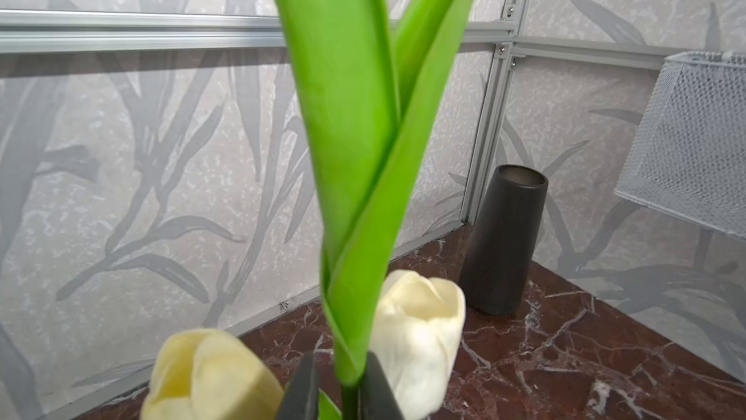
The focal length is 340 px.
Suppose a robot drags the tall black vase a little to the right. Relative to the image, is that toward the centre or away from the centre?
away from the centre
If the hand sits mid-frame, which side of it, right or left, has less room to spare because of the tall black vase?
right
